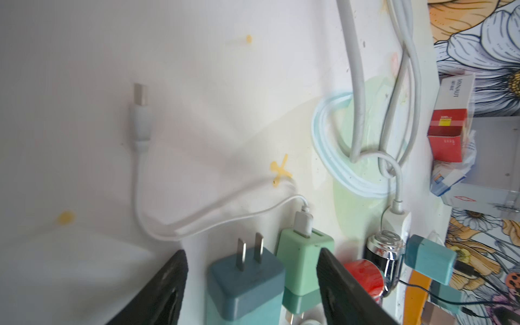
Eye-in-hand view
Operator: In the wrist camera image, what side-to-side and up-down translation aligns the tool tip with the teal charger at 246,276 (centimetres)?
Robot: Left by 0.4cm and down by 1.0cm.
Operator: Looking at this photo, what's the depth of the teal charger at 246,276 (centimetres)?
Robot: 9.8cm.
